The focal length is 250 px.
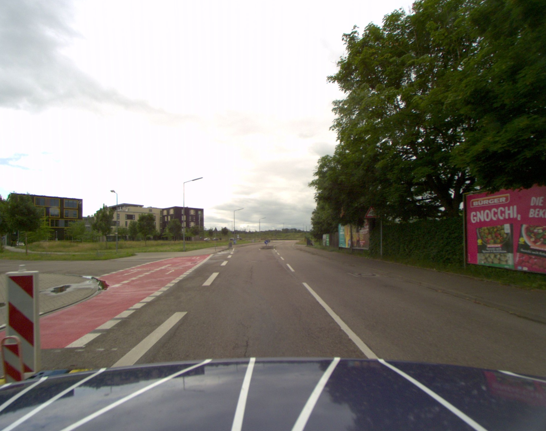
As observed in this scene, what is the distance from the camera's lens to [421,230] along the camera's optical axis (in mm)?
12891

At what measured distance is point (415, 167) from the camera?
38.1ft

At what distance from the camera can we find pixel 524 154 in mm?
5794

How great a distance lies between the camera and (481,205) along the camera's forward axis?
9439 mm

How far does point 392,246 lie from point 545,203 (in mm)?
7944

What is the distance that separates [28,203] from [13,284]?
19404mm

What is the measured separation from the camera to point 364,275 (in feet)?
36.1

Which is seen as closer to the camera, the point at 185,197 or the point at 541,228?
the point at 541,228

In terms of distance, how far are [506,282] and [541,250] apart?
1.26 meters

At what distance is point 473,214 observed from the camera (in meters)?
9.75

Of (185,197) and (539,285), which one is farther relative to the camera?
(185,197)

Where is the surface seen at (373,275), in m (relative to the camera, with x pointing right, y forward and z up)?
(4.31, 11.11, -2.65)

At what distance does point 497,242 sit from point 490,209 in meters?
1.14

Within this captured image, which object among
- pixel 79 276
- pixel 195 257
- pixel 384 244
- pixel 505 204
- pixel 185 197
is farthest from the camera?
pixel 185 197

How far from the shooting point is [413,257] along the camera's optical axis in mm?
13024

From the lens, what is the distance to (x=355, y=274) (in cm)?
1124

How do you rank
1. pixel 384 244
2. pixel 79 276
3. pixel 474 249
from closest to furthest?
pixel 474 249
pixel 79 276
pixel 384 244

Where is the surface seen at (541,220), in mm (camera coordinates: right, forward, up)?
(7407, 7604, -178)

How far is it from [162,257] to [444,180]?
72.8ft

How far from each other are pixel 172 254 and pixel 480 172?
24.8 metres

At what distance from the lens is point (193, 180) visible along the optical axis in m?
29.4

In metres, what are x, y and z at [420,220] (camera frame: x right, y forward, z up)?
(8.73, 15.83, -0.39)

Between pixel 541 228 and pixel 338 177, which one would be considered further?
pixel 338 177
